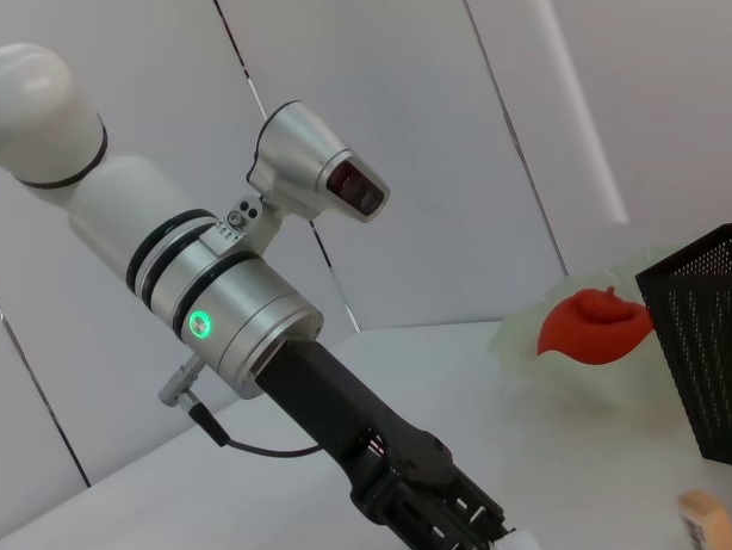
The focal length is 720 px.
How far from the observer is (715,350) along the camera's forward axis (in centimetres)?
35.5

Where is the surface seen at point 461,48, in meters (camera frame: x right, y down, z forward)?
(0.093, -0.219, 0.700)

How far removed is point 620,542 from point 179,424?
26.56 inches

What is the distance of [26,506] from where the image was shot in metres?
0.821

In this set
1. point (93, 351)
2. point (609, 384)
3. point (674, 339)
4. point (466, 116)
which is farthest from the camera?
point (93, 351)

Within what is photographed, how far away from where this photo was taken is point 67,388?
84.8cm

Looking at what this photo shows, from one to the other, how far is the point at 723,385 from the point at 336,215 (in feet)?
2.160

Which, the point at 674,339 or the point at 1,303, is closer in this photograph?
the point at 674,339

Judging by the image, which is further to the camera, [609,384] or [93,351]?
[93,351]

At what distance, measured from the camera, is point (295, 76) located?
2.996 ft

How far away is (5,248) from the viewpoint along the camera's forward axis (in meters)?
0.820

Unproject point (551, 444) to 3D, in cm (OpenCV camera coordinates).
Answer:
(11.8, 10.8, 46.2)

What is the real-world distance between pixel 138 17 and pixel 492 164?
1.622ft

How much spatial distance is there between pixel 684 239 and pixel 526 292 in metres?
0.192

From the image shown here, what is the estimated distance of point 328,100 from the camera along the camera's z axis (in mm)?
884

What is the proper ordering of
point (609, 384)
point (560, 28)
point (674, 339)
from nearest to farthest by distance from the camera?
point (674, 339), point (609, 384), point (560, 28)

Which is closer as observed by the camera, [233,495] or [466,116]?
[233,495]

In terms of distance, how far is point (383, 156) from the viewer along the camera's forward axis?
0.848 metres

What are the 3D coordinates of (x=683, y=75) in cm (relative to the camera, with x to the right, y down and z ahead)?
(24.2, -15.1, 55.3)

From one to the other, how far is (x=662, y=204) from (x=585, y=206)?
74mm

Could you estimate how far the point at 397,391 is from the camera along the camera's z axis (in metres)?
0.700

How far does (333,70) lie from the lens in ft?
2.808

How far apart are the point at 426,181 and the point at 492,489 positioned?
441 millimetres
